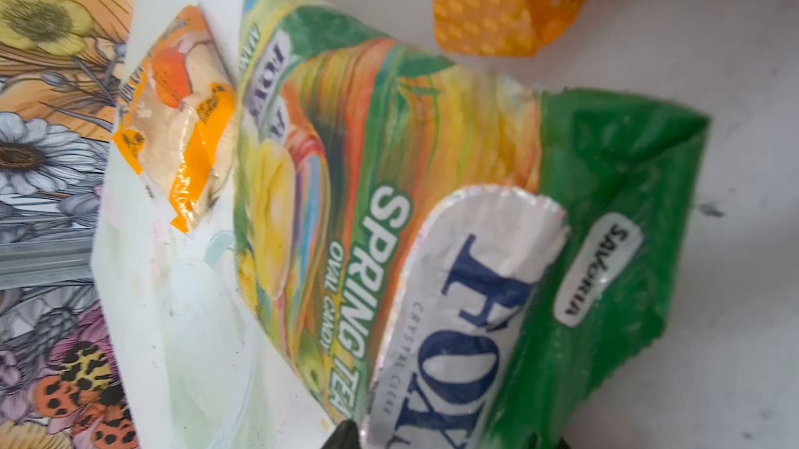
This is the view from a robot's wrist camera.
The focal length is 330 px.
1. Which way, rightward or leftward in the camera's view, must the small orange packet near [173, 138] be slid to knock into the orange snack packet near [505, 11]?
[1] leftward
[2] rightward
[2]
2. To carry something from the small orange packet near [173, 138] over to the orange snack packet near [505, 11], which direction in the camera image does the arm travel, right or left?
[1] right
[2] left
[1]
